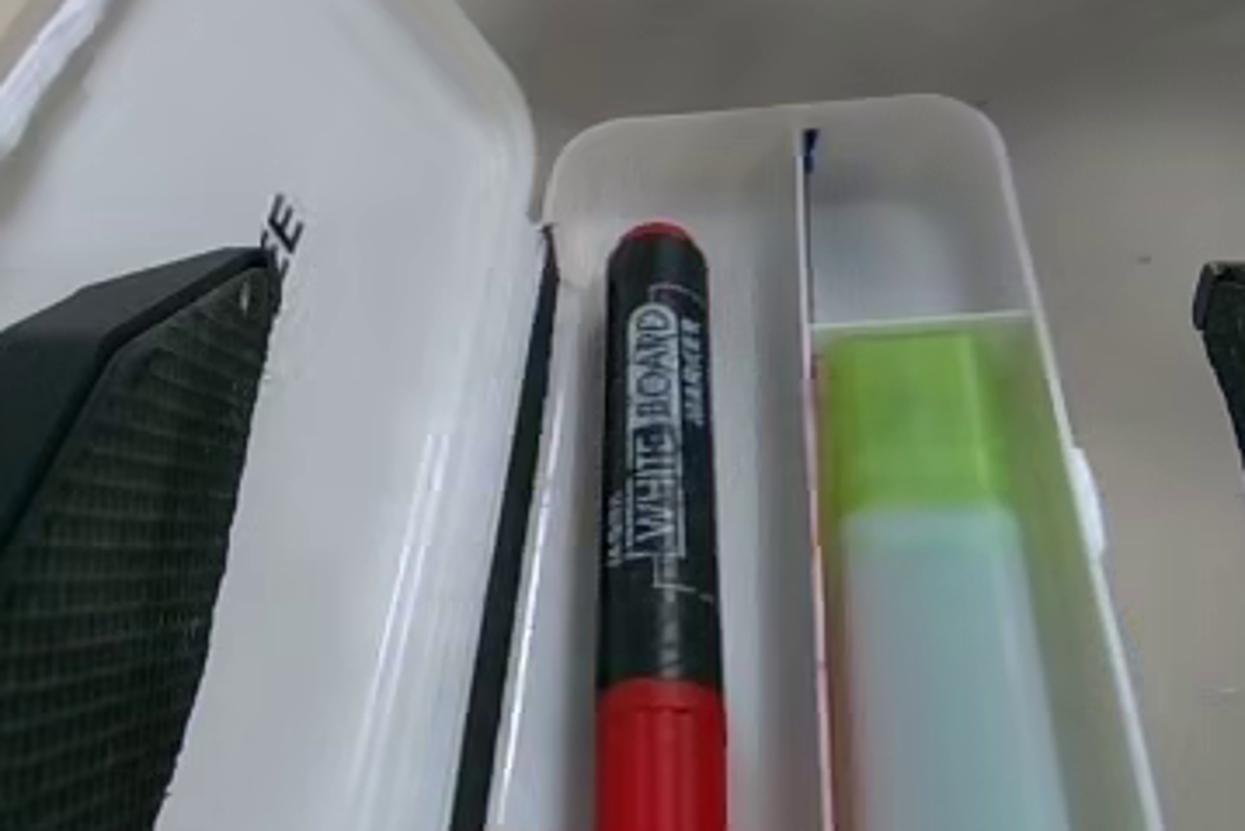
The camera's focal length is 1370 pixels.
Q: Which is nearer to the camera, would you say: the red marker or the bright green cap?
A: The red marker is in front.
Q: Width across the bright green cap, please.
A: Roughly 0.029 metres.
